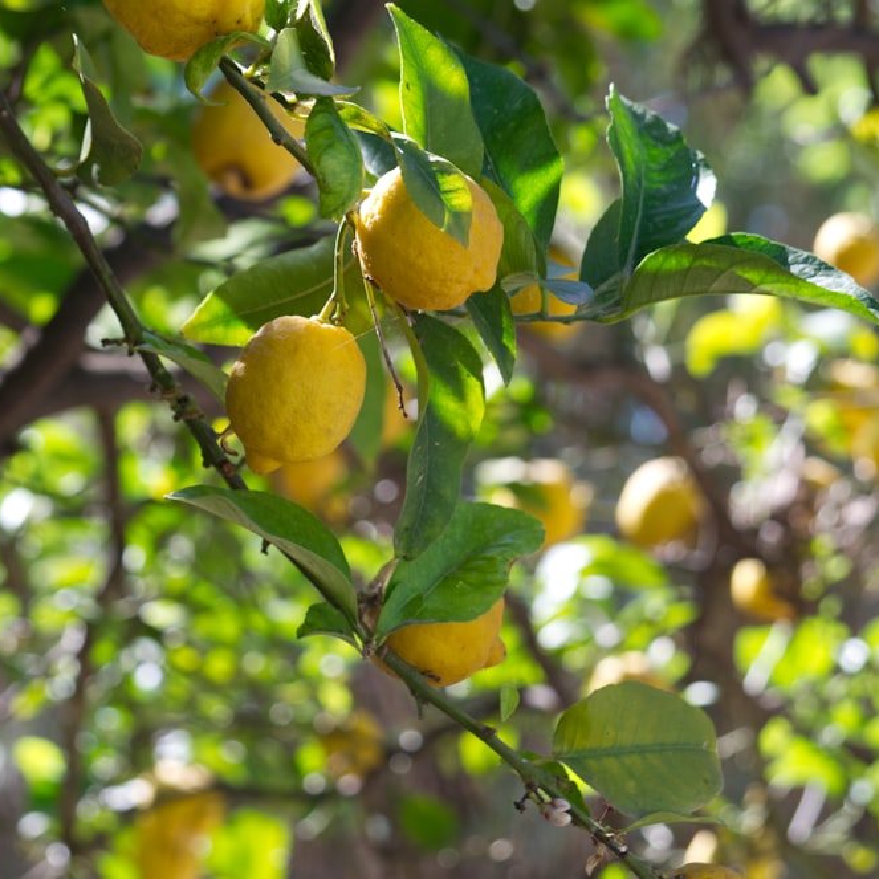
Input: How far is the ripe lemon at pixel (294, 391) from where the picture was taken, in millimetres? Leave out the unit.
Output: 899
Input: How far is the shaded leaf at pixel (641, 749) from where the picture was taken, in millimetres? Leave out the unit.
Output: 1002
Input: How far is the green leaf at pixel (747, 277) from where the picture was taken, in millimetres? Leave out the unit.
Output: 905
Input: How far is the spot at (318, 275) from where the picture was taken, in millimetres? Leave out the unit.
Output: 1016
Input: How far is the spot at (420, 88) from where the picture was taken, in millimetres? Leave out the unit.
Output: 945
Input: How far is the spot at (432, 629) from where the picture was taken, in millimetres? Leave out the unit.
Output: 991
